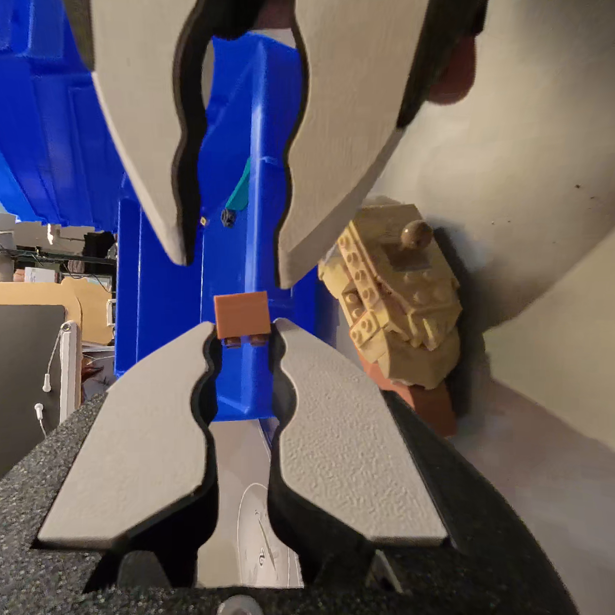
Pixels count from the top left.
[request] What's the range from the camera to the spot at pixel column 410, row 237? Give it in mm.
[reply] 147mm.
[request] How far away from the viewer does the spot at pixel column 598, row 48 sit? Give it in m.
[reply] 0.138m.
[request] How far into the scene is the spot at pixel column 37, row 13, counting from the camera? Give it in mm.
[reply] 293mm.
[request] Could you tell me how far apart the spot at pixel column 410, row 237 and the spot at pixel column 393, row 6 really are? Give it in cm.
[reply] 7.1cm.
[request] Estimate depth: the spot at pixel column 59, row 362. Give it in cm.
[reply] 50.3cm.
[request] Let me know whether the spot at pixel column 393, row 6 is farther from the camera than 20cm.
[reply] No.
